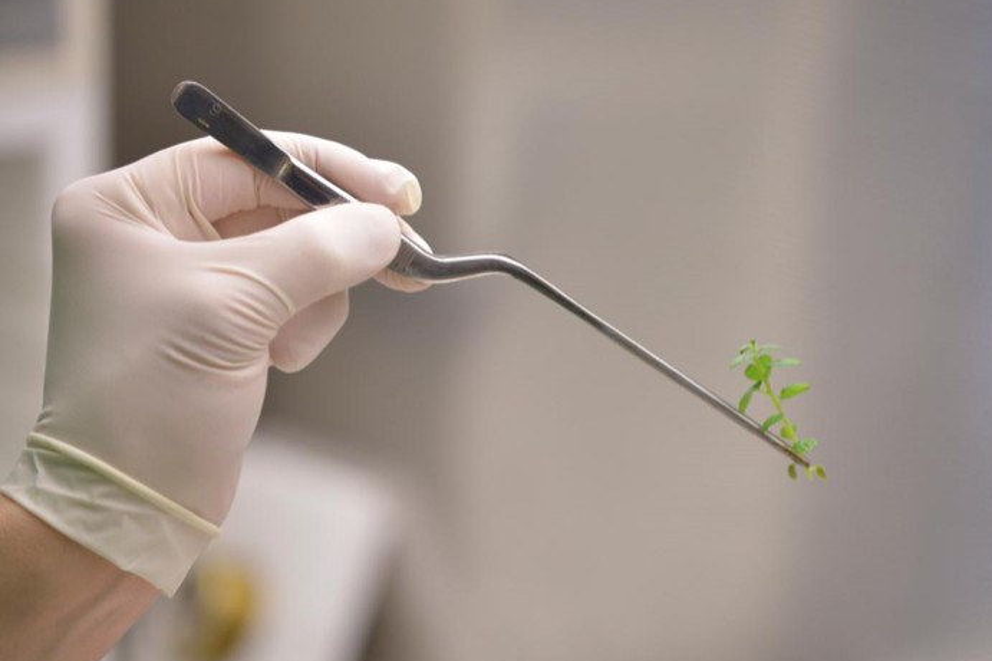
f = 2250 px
distance the metal tweezers at [412, 249] and the point at [864, 101]
In millimeters, please. Just the number. 269
distance the point at [748, 539] and the point at [770, 597]
In millimeters, please. Just the number. 26
Find out if the metal tweezers at [412, 249] is farther than 1000 mm from the camera
Return a boolean. False
How far from the camera would you say the point at [748, 539] is, in millimeters? Just the number. 890
So is the point at [325, 267] further from the camera than 300 mm, would you say? Return a boolean. True
